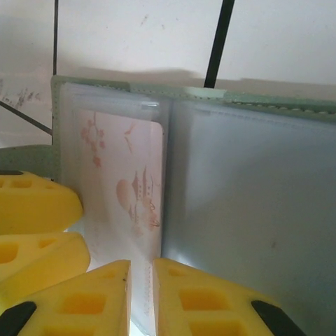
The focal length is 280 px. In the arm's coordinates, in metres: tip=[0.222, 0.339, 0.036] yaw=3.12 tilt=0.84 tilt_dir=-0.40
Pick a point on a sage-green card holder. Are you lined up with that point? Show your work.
Sage-green card holder: pixel (277, 105)
Where the gripper would land if it went straight down: (180, 252)
Gap right in the image ≈ 0.032 m
Gap up in the image ≈ 0.054 m
Image right, in the arm's axes = (cos(yaw), sin(yaw)) = (cos(3.12), sin(3.12)) = (-1.000, 0.022)
Image up, in the arm's axes = (-sin(yaw), cos(yaw)) = (-0.022, -1.000)
Move = gap right * image right + gap up * image up = 0.032 * (-1.000, 0.022) + 0.054 * (-0.022, -1.000) = (-0.033, -0.053) m
Goal = tip + move = (0.222, 0.339) + (-0.033, -0.053) = (0.189, 0.286) m
Length of the move = sqrt((-0.033)^2 + (-0.053)^2) = 0.062 m
Lined up (within 0.02 m)? 0.062 >= 0.02, so no
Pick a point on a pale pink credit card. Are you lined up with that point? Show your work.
Pale pink credit card: pixel (123, 174)
Where the gripper would land if it went straight down: (180, 252)
Gap right in the image ≈ -0.022 m
Gap up in the image ≈ 0.030 m
Image right, in the arm's axes = (cos(yaw), sin(yaw)) = (cos(3.12), sin(3.12)) = (-1.000, 0.022)
Image up, in the arm's axes = (-sin(yaw), cos(yaw)) = (-0.022, -1.000)
Move = gap right * image right + gap up * image up = -0.022 * (-1.000, 0.022) + 0.030 * (-0.022, -1.000) = (0.021, -0.030) m
Goal = tip + move = (0.222, 0.339) + (0.021, -0.030) = (0.243, 0.309) m
Length of the move = sqrt(0.021^2 + (-0.030)^2) = 0.037 m
Lined up (within 0.02 m)? 0.037 >= 0.02, so no
